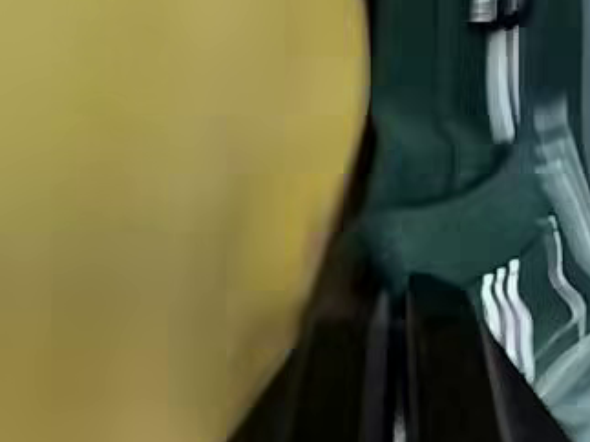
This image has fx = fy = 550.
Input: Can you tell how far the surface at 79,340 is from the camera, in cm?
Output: 9.7 cm, roughly.
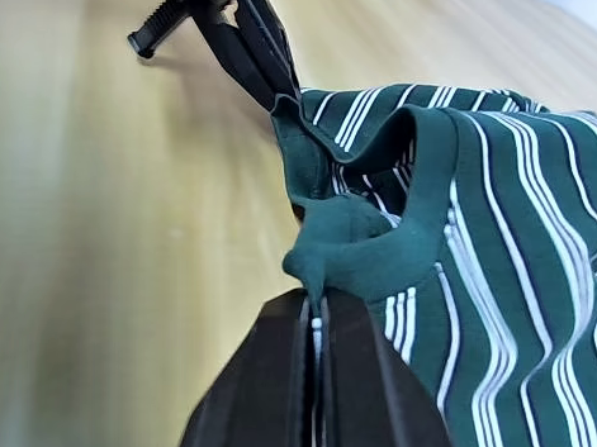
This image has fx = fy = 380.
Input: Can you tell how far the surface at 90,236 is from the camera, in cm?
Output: 15.7 cm, roughly.
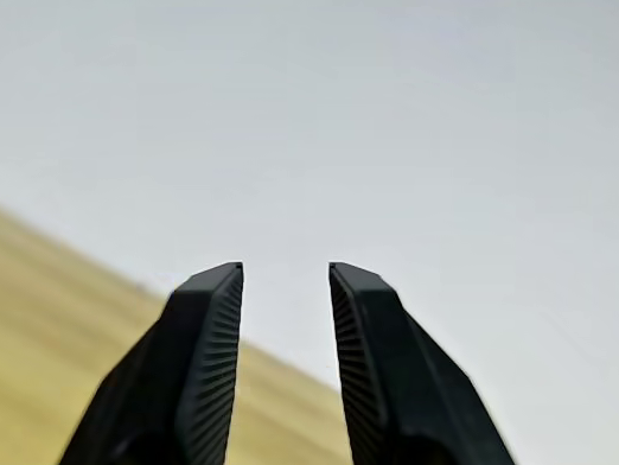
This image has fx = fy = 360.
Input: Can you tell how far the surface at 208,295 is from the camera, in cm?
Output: 7.1 cm, roughly.
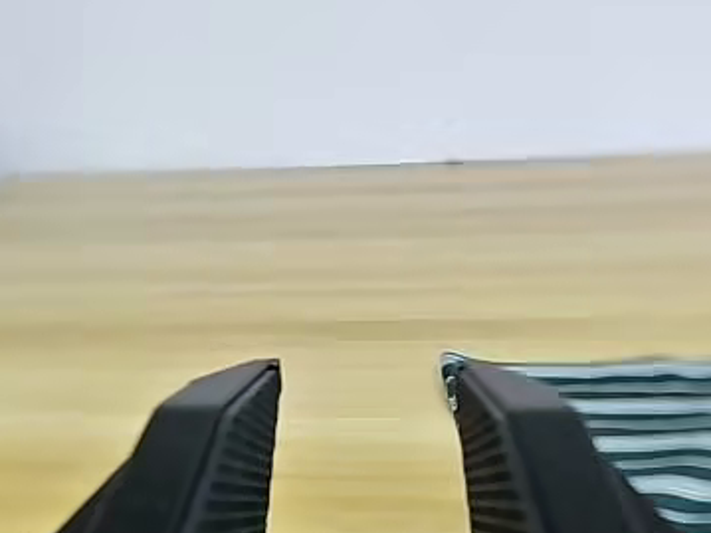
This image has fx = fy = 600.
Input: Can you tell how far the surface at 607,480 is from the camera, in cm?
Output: 6.3 cm, roughly.
